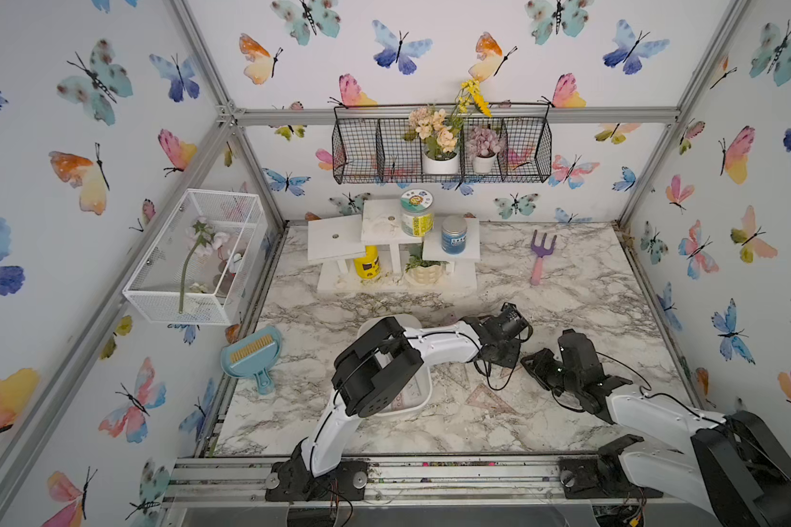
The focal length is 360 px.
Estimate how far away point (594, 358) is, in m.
0.700
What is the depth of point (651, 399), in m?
0.571
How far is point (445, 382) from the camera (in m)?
0.890
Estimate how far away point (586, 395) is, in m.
0.667
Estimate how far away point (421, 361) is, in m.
0.518
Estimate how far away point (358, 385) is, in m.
0.523
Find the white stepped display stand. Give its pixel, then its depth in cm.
(368, 249), 97.9 cm
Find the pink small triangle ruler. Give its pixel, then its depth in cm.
(502, 405), 85.6 cm
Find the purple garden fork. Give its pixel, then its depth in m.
(541, 250), 1.164 m
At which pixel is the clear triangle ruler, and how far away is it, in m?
(458, 371), 0.908 m
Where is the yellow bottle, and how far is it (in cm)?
(368, 266), 102.5 cm
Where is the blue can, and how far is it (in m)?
(454, 227), 0.898 m
